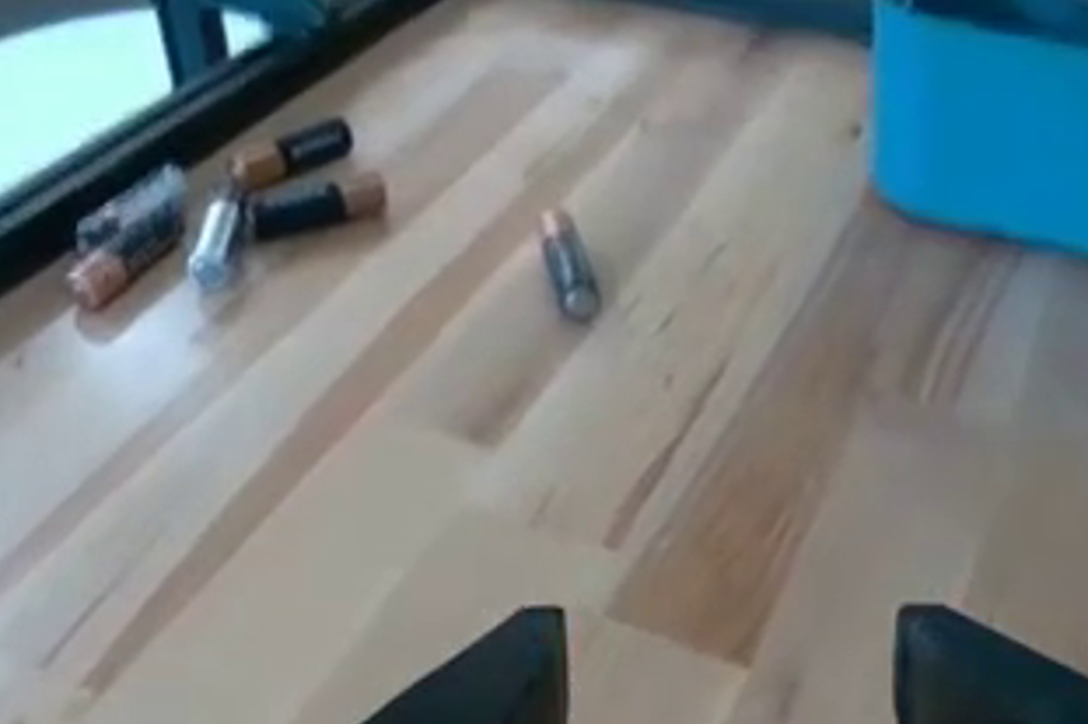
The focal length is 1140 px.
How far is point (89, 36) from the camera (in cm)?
100.5
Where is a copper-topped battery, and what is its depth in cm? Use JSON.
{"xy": [313, 145], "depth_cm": 43.6}
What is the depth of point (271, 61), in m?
0.477
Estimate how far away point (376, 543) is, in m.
0.297
